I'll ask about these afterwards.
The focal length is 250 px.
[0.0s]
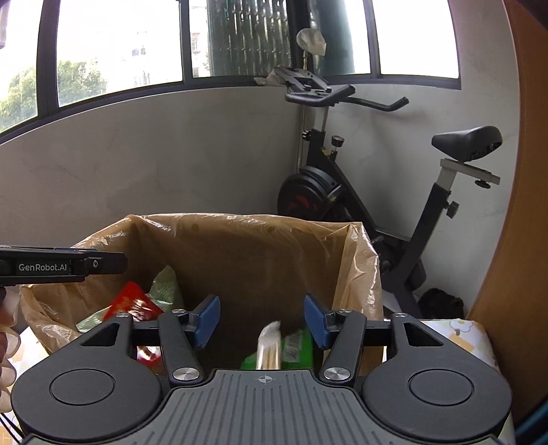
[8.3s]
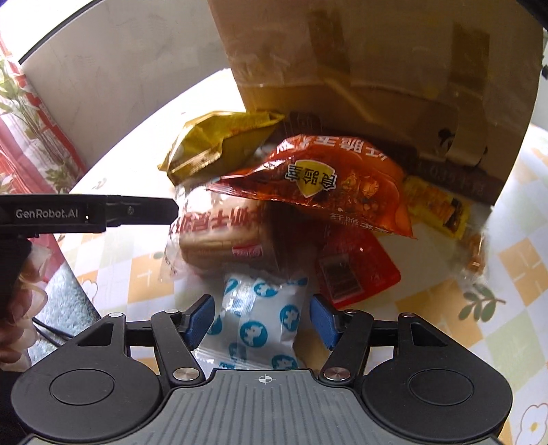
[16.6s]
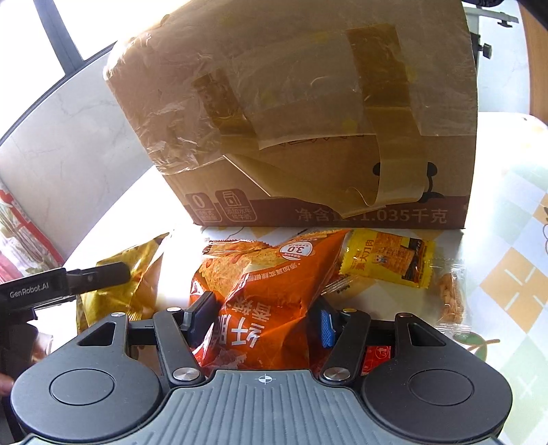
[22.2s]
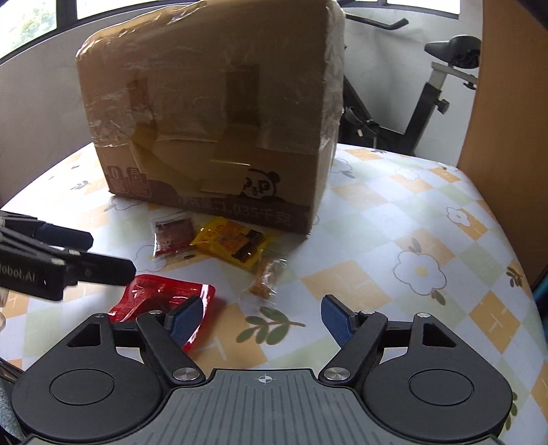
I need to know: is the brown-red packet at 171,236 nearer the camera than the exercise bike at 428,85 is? Yes.
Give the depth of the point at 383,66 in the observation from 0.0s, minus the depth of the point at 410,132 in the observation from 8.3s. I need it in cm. 80.5
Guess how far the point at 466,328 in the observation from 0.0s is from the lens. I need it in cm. 34.2
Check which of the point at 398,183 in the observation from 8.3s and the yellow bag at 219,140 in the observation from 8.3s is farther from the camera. yellow bag at 219,140 in the observation from 8.3s
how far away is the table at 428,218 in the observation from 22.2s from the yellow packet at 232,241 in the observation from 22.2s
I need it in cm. 23.6
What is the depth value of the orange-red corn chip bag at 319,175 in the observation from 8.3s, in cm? 15.7
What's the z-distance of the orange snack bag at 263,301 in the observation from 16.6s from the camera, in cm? 11.8
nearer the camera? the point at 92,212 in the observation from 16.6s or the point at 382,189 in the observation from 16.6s point at 382,189 in the observation from 16.6s
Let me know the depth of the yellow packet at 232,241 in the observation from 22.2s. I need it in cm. 23.1
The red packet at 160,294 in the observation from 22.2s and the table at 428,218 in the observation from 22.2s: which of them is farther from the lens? table
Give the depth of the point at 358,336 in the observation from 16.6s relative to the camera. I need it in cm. 7.6
